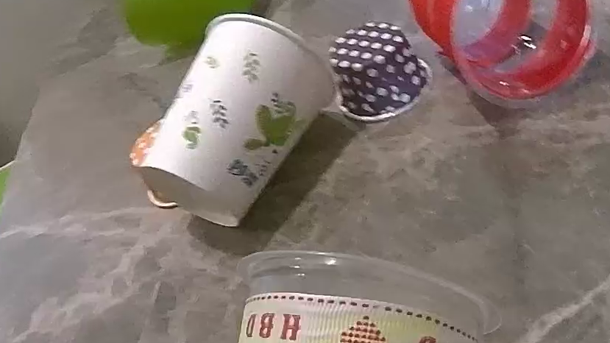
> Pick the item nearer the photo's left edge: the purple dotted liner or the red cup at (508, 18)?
The purple dotted liner.
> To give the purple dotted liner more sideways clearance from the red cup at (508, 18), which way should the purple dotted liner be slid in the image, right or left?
Left.
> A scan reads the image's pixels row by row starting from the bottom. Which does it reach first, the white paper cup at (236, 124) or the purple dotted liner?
The white paper cup.
